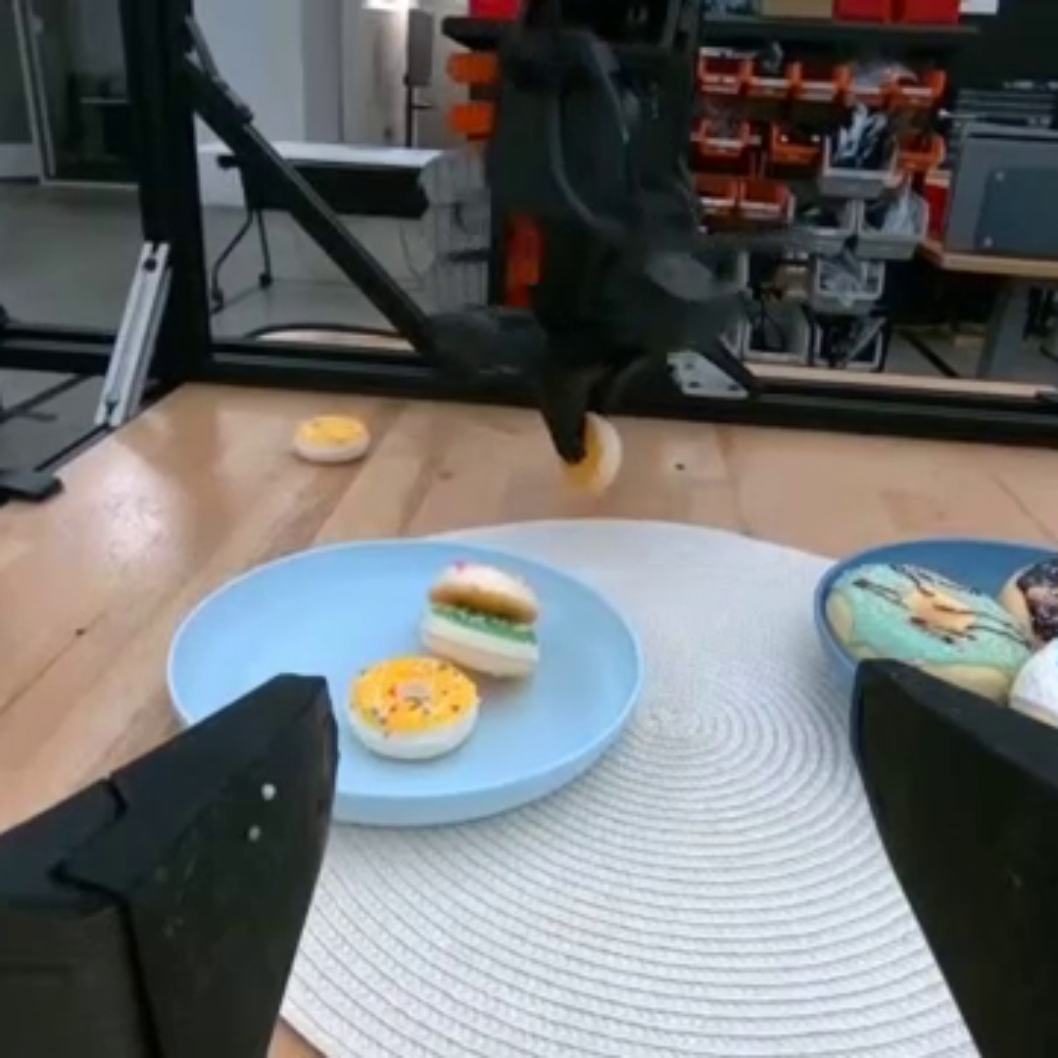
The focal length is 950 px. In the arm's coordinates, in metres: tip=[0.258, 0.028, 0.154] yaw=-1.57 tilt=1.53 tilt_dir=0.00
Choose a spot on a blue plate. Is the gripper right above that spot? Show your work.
Blue plate: pixel (321, 612)
Going straight down, the gripper lands: below the image
Error right in the image ~ -0.088 m
Error up in the image ~ 0.282 m
Image right, in the arm's axes = (cos(yaw), sin(yaw)) = (cos(-1.57), sin(-1.57)) = (0.001, -1.000)
Image up, in the arm's axes = (-sin(yaw), cos(yaw)) = (1.000, 0.001)
Move = error right * image right + error up * image up = -0.088 * (0.001, -1.000) + 0.282 * (1.000, 0.001) = (0.282, 0.088) m
New position = tip + move = (0.258, 0.028) + (0.282, 0.088) = (0.540, 0.116) m
Length of the move = sqrt(0.282**2 + 0.088**2) = 0.295 m
Lined up (within 0.02 m)? 0.295 >= 0.02, so no
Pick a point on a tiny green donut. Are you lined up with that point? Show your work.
Tiny green donut: pixel (918, 618)
Going straight down, the gripper lands: below the image
Error right in the image ~ 0.156 m
Error up in the image ~ 0.239 m
Image right, in the arm's axes = (cos(yaw), sin(yaw)) = (cos(-1.57), sin(-1.57)) = (0.001, -1.000)
Image up, in the arm's axes = (-sin(yaw), cos(yaw)) = (1.000, 0.001)
Move = error right * image right + error up * image up = 0.156 * (0.001, -1.000) + 0.239 * (1.000, 0.001) = (0.239, -0.156) m
New position = tip + move = (0.258, 0.028) + (0.239, -0.156) = (0.497, -0.128) m
Length of the move = sqrt(0.239**2 + (-0.156)**2) = 0.285 m
Lined up (within 0.02 m)? 0.285 >= 0.02, so no
